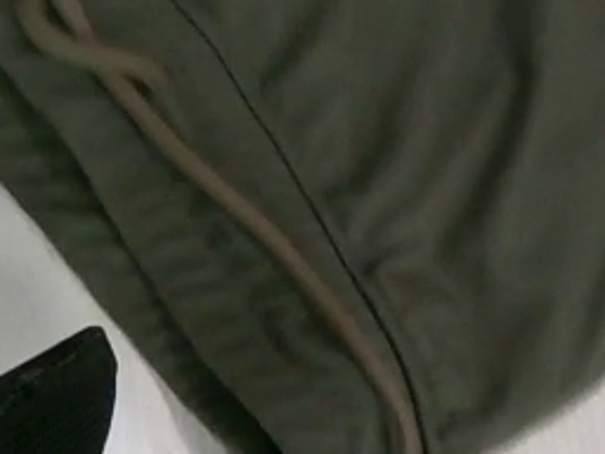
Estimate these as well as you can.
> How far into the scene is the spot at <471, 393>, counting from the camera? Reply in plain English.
The camera is separated from the spot at <471, 393> by 28 centimetres.
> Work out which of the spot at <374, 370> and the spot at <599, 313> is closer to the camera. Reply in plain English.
Of the spot at <374, 370> and the spot at <599, 313>, the one in front from the camera's view is the spot at <374, 370>.
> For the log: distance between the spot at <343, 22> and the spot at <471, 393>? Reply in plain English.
The vector from the spot at <343, 22> to the spot at <471, 393> has a length of 12 centimetres.
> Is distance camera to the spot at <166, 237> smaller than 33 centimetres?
yes
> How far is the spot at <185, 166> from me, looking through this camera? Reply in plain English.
The spot at <185, 166> appears at a camera distance of 22 centimetres.
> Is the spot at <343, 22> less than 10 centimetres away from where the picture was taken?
no
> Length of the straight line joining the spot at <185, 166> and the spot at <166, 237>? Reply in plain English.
The actual distance between the spot at <185, 166> and the spot at <166, 237> is close to 2 centimetres.
